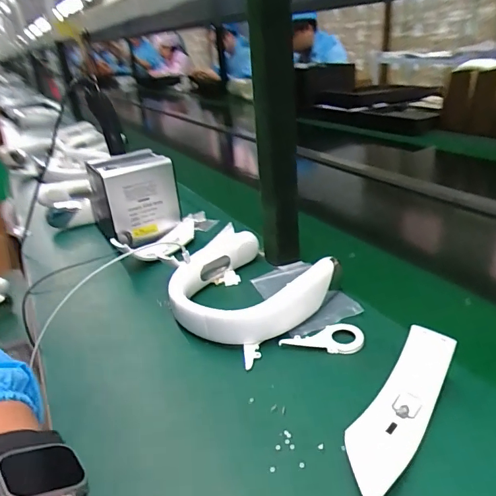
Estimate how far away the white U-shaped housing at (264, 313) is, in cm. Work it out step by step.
Edges: (177, 267), (313, 313)
Physical span: about 19.2 cm
Span in the image = sqrt((313 - 177)^2 + (313 - 267)^2) = 144 px
Focal length: about 420 px
Depth = focal length * physical span / span in the image = 420 * 19.2 / 144 = 56.0 cm
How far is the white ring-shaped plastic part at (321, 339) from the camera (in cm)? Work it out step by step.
Edges: (279, 340), (364, 344)
Physical span: about 9.8 cm
Span in the image = sqrt((364 - 279)^2 + (344 - 340)^2) = 85 px
Depth = focal length * physical span / span in the image = 420 * 9.8 / 85 = 48.4 cm
